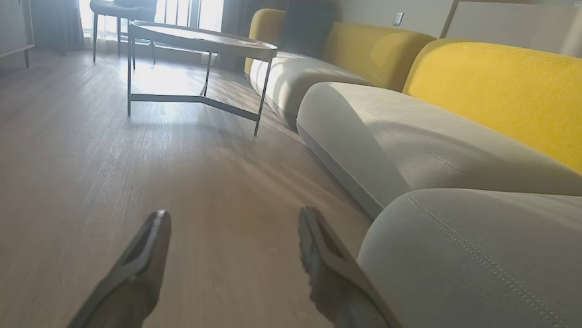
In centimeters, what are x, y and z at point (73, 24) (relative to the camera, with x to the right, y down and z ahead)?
(-201.5, -131.0, 277.3)

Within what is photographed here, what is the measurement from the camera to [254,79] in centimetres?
271.7

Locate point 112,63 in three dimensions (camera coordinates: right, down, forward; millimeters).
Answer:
(-1543, -879, 2641)

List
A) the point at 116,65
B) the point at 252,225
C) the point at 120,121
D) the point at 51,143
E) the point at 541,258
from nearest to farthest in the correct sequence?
1. the point at 541,258
2. the point at 252,225
3. the point at 51,143
4. the point at 120,121
5. the point at 116,65

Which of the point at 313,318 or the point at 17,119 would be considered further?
the point at 17,119

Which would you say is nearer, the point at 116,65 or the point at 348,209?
the point at 348,209

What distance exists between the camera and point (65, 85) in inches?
73.63

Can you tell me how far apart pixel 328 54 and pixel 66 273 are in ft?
8.556

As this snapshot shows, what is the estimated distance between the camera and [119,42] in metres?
2.768

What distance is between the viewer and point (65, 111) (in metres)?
1.526

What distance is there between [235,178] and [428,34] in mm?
1757

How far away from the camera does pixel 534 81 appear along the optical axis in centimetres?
132.6

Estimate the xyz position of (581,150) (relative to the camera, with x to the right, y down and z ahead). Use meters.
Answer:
(0.935, -0.043, 1.163)

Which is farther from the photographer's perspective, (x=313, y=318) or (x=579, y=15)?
(x=579, y=15)

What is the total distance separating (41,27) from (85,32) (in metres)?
0.387

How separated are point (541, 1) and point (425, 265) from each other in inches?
89.89

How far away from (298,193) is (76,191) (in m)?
0.788

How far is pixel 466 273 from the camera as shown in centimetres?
53.3

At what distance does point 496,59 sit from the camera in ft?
4.904

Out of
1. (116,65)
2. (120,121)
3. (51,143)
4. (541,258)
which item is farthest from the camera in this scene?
(116,65)

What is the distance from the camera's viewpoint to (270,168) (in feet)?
4.670

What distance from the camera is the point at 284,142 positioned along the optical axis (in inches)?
69.06

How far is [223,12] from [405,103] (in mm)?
2806
